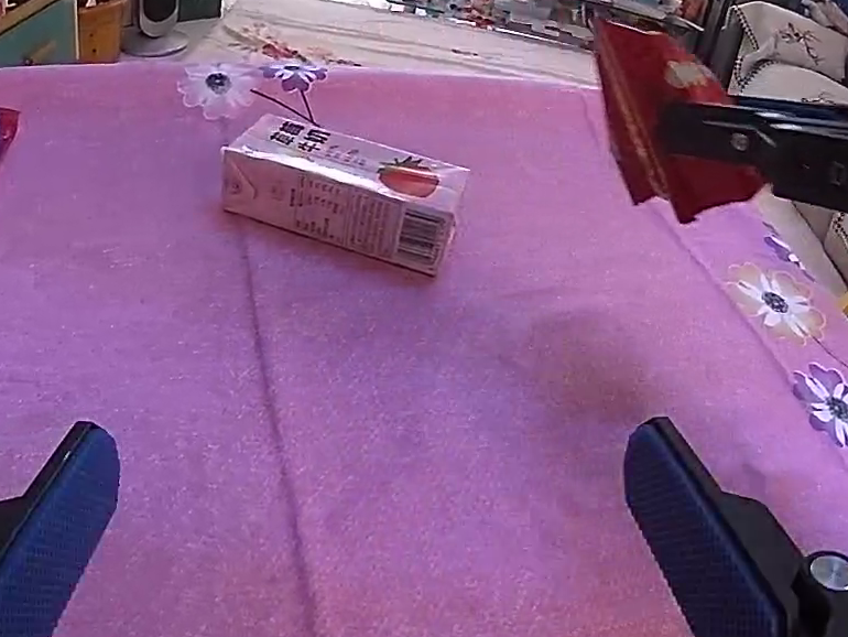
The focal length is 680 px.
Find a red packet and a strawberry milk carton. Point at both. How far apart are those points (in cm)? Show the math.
Red packet: pixel (647, 69), depth ~ 22.2 cm
Strawberry milk carton: pixel (371, 198), depth ~ 32.4 cm
Offset across the image ~ 10.5 cm
Depth offset = 32.4 - 22.2 = 10.2 cm
Distance = sqrt(offset across the image**2 + depth offset**2) = sqrt(10.5**2 + 10.2**2) = 14.6 cm
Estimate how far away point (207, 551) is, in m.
0.21
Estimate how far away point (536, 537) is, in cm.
22.8
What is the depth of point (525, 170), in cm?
43.6
